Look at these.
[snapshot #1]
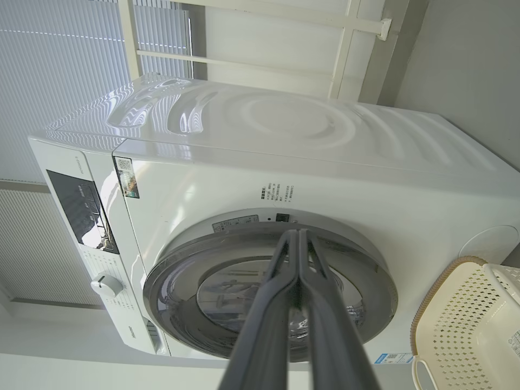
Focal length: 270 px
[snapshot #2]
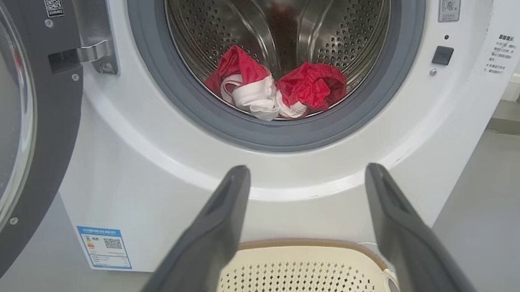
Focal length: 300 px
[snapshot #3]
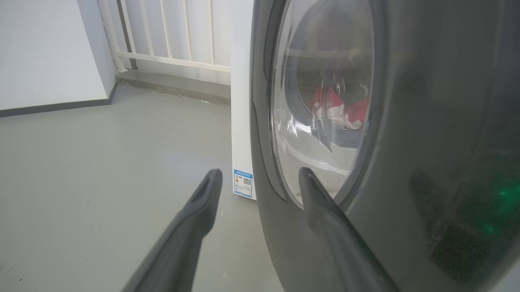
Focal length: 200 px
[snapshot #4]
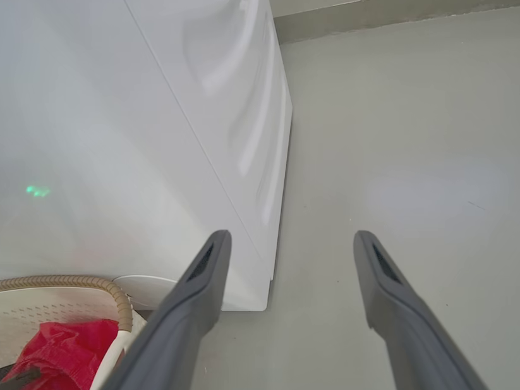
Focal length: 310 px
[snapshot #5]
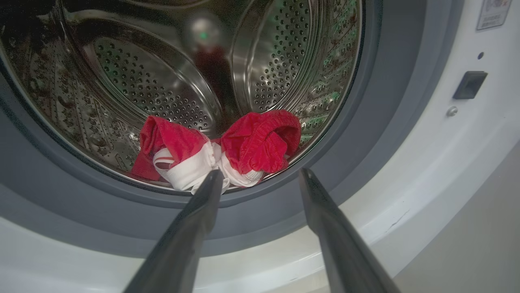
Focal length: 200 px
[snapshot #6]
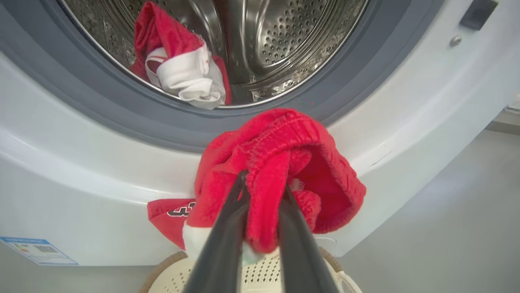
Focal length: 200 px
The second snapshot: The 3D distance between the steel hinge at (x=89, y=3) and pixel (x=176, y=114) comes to 15.2cm.
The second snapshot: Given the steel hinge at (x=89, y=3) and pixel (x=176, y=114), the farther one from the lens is pixel (x=176, y=114).
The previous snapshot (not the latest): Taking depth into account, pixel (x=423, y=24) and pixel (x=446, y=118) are 7.9cm apart.
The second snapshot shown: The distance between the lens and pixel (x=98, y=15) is 34.4cm.
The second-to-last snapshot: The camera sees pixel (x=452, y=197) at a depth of 20.9cm.
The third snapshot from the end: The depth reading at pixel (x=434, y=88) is 62.0cm.
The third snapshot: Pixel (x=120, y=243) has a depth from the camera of 51.3cm.
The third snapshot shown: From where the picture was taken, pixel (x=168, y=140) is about 90.3cm away.
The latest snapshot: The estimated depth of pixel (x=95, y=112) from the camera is 21.1cm.
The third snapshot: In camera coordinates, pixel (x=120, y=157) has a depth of 77.8cm.
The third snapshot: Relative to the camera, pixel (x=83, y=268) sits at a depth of 45.1cm.
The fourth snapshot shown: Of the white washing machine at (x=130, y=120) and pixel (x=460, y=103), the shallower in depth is the white washing machine at (x=130, y=120).
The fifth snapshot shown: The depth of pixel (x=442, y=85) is 15.1cm.
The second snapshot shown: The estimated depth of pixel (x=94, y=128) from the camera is 39.6cm.
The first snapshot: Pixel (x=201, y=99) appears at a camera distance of 60.6cm.
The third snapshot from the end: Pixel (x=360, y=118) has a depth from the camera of 62.5cm.
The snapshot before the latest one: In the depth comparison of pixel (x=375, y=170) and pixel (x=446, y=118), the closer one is pixel (x=446, y=118).
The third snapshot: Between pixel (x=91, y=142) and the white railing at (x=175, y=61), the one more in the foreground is pixel (x=91, y=142).
